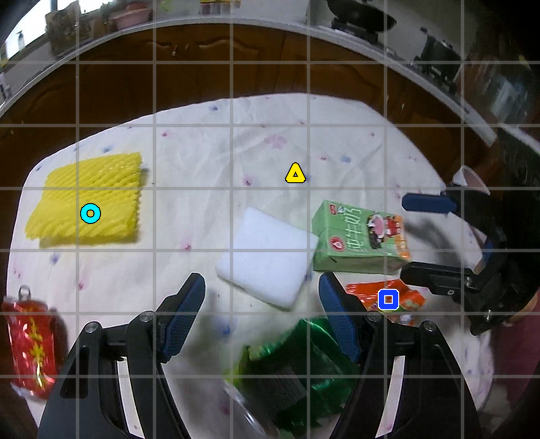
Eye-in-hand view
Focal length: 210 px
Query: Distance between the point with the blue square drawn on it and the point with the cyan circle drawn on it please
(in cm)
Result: approx. 25 centimeters
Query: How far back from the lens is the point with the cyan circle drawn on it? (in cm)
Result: approx. 14 centimeters
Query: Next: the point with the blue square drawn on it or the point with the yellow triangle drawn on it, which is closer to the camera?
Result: the point with the blue square drawn on it
